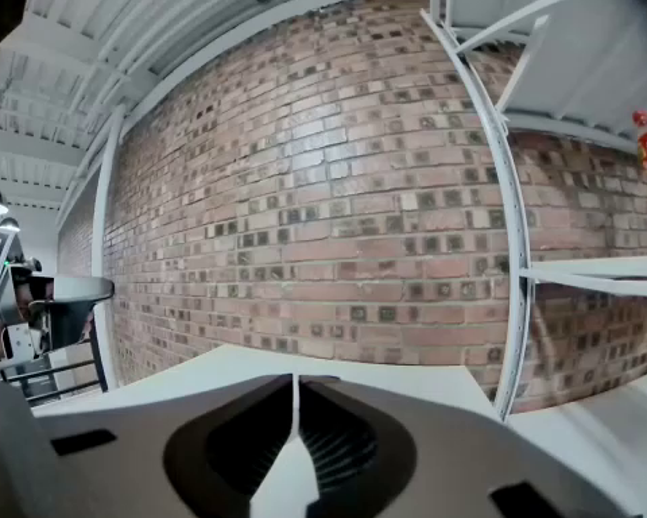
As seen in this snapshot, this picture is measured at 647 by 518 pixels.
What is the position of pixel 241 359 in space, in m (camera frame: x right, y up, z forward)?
(-0.258, -0.326, 0.572)

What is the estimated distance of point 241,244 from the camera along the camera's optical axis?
0.71m

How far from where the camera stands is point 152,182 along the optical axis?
94.3 centimetres

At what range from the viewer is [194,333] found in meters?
0.77

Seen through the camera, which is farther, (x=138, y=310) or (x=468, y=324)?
(x=138, y=310)

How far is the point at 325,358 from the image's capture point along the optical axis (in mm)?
597

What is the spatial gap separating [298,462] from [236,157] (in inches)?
37.42

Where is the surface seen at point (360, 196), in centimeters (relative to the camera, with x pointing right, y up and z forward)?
(11.2, 18.6, 59.4)

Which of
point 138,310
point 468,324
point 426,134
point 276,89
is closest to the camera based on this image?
point 468,324

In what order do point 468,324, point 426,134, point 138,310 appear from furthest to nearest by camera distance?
point 138,310
point 426,134
point 468,324

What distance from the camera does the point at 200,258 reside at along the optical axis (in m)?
0.77

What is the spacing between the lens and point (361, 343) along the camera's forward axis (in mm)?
570

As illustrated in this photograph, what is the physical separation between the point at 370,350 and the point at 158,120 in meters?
1.84

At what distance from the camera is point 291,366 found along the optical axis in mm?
544

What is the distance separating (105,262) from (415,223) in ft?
7.29

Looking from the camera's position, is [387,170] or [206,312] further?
[206,312]

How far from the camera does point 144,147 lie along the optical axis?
1025 millimetres

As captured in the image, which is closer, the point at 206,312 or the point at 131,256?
the point at 206,312

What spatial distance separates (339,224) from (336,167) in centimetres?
18.4

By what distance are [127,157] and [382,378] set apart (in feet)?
7.27

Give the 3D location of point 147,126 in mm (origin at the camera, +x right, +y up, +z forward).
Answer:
(-1283, 1055, 1047)

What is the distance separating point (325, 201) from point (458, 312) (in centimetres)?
49.9

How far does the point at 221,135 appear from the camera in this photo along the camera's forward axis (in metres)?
0.78
